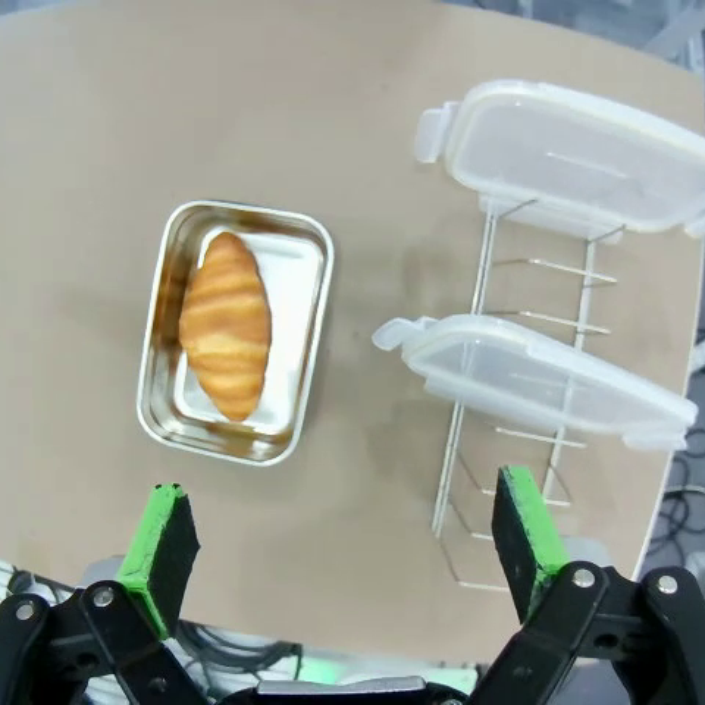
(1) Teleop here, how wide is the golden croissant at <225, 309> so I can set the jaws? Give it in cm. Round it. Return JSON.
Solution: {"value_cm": 7}
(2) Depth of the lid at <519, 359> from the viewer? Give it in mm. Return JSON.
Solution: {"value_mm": 273}
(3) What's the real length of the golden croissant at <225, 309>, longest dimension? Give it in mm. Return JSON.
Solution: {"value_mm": 141}
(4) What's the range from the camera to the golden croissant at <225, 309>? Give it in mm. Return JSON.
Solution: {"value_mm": 385}
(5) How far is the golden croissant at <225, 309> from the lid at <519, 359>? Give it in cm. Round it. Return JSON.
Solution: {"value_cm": 21}
